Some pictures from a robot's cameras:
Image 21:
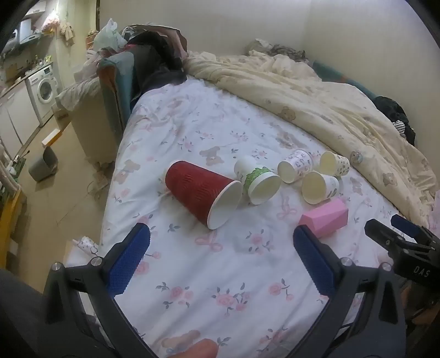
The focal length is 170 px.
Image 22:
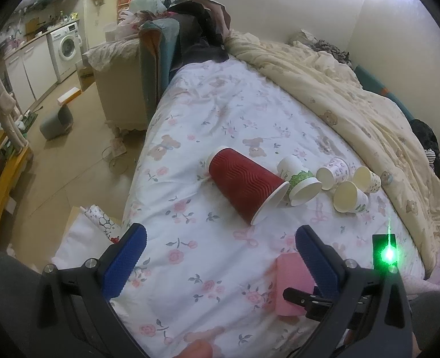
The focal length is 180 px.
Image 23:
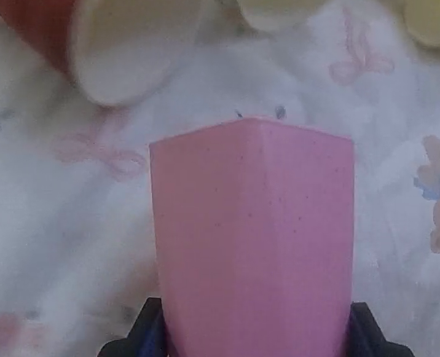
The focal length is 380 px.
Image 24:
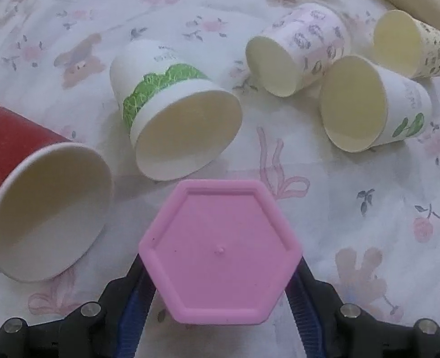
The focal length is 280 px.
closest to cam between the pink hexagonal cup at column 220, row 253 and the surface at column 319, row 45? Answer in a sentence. When the pink hexagonal cup at column 220, row 253 and the surface at column 319, row 45 are compared by distance to the camera, the closer is the pink hexagonal cup at column 220, row 253.
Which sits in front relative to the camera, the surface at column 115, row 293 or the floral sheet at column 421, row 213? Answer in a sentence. In the depth comparison of the surface at column 115, row 293 and the floral sheet at column 421, row 213, the closer one is the surface at column 115, row 293.
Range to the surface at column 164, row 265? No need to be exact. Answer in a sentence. The distance between the lens and the surface at column 164, row 265 is 8cm.
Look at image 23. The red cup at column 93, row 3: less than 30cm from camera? yes
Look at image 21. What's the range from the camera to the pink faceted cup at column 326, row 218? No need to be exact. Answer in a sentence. Relative to the camera, the pink faceted cup at column 326, row 218 sits at a depth of 26cm.
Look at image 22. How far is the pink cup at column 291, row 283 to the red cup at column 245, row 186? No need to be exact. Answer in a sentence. The estimated distance from the red cup at column 245, row 186 to the pink cup at column 291, row 283 is 16cm.
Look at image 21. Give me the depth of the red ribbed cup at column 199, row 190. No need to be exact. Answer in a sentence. The photo places the red ribbed cup at column 199, row 190 at a depth of 25cm.
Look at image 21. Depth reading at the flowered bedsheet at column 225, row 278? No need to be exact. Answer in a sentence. Relative to the camera, the flowered bedsheet at column 225, row 278 sits at a depth of 22cm.
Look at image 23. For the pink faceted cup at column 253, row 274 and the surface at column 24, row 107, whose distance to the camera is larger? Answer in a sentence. Between the surface at column 24, row 107 and the pink faceted cup at column 253, row 274, the one that lies farther from the camera is the surface at column 24, row 107.
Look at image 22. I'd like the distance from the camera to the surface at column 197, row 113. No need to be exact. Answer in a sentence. The distance from the camera to the surface at column 197, row 113 comes out to 40cm.
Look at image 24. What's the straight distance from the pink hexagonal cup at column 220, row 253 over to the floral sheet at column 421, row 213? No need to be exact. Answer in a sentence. A string stretched from the pink hexagonal cup at column 220, row 253 to the floral sheet at column 421, row 213 would measure 19cm.
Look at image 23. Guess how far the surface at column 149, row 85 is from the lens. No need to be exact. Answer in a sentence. The distance from the camera to the surface at column 149, row 85 comes out to 19cm.
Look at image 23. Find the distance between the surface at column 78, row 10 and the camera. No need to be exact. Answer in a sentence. Relative to the camera, the surface at column 78, row 10 sits at a depth of 12cm.
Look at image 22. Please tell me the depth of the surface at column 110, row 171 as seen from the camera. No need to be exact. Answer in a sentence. The range from the camera to the surface at column 110, row 171 is 81cm.
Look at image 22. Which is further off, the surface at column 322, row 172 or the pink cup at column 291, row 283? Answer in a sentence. In terms of distance to the camera, between the surface at column 322, row 172 and the pink cup at column 291, row 283 the larger belongs to the surface at column 322, row 172.
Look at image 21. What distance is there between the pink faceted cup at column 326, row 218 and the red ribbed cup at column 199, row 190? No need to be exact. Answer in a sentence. The red ribbed cup at column 199, row 190 lies at a distance from the pink faceted cup at column 326, row 218 of about 23cm.
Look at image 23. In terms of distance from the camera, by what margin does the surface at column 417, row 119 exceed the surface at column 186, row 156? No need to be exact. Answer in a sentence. Compared with the surface at column 186, row 156, the surface at column 417, row 119 is farther from the lens by 12cm.
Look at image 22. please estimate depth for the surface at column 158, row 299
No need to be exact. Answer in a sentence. The z-distance from the camera to the surface at column 158, row 299 is 17cm.
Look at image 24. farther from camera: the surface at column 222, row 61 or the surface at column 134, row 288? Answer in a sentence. Between the surface at column 222, row 61 and the surface at column 134, row 288, the greater distance from the camera belongs to the surface at column 222, row 61.
